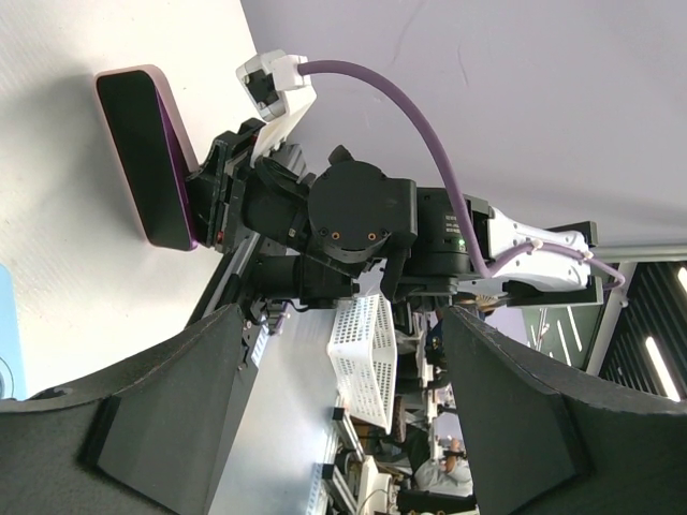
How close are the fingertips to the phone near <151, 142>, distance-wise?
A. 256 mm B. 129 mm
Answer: A
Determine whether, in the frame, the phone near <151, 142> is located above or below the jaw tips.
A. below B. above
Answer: B
